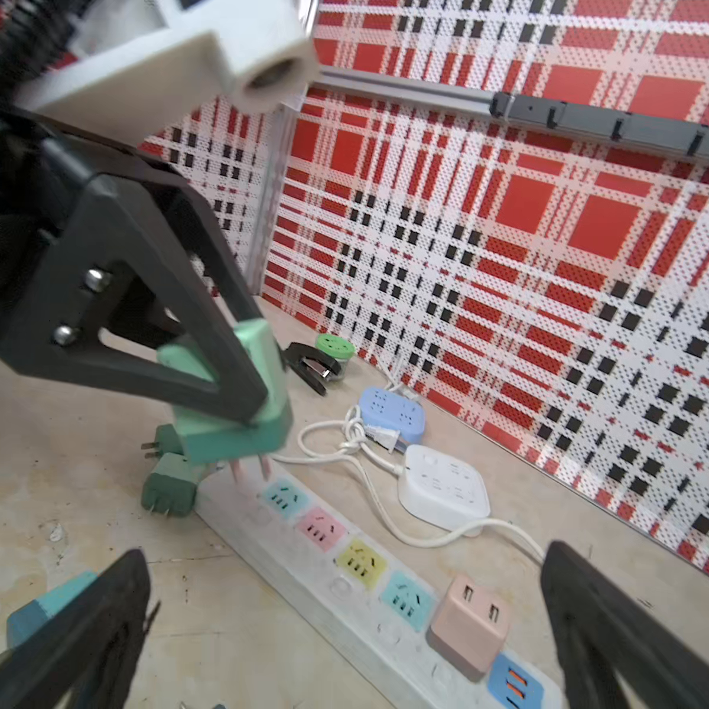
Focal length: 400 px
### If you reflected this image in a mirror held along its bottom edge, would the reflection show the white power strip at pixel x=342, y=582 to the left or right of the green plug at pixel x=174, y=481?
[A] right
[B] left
[A]

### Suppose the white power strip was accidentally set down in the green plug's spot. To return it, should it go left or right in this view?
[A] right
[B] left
[A]

